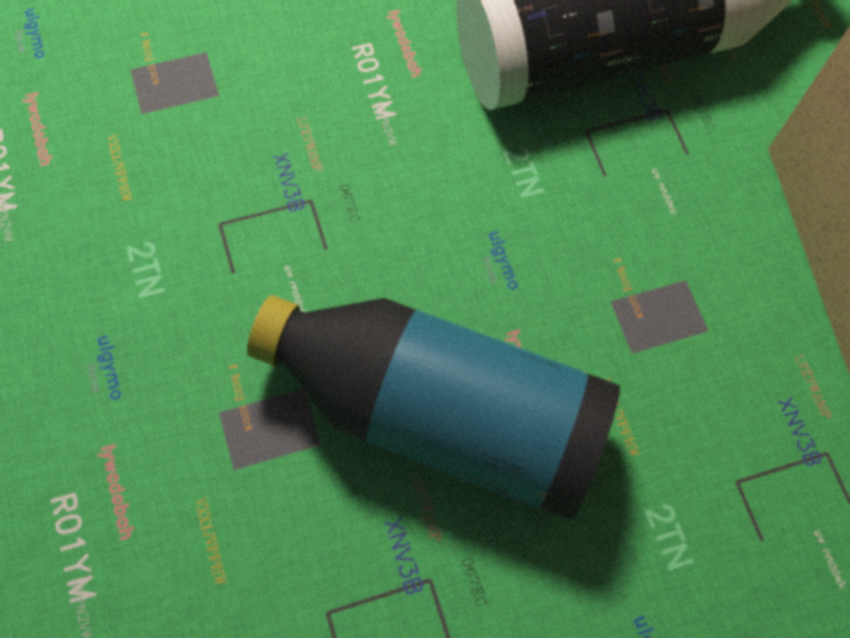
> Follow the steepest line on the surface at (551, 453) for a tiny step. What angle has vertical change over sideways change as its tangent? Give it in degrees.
approximately 31°
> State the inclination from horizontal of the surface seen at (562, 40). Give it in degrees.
approximately 46°
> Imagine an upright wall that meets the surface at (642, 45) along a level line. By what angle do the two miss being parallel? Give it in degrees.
approximately 20°
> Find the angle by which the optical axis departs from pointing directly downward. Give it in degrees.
approximately 22°
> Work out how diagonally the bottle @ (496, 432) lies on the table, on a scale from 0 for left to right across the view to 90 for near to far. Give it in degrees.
approximately 21°
